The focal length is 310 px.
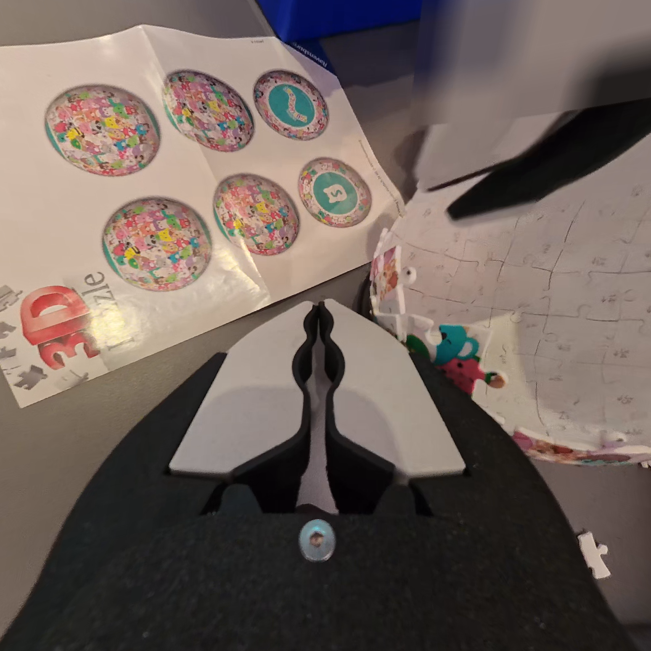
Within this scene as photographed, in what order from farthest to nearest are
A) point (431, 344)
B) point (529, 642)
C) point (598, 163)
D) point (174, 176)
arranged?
point (174, 176) > point (431, 344) > point (598, 163) > point (529, 642)

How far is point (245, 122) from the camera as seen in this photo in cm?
16.8

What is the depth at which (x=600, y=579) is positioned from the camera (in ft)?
0.67

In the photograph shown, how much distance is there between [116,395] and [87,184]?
9.4 centimetres

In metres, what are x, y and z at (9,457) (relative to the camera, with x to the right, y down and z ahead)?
(-0.115, 0.048, 0.110)

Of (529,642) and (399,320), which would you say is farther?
(399,320)

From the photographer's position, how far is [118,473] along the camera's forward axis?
62 mm

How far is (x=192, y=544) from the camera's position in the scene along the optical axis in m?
0.05

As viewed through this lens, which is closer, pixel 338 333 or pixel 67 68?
pixel 338 333

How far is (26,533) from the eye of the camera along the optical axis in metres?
0.11

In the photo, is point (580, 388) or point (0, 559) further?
point (580, 388)

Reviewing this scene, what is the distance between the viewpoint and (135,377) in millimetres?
129

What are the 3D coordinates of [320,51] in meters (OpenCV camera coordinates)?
(-0.004, -0.174, 0.196)

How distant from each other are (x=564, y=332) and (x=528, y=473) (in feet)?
0.38

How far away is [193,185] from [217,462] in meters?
0.14

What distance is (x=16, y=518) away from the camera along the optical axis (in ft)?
0.35

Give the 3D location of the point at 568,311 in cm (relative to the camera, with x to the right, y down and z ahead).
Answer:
(11.7, -0.7, 14.9)

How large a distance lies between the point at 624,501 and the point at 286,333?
0.29 meters

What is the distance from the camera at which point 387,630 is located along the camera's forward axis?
0.132ft

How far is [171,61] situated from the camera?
0.15m

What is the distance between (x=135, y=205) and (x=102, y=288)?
0.137 feet

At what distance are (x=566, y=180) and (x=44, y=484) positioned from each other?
190 millimetres

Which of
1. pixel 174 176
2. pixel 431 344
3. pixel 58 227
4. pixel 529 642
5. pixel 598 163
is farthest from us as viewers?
pixel 174 176
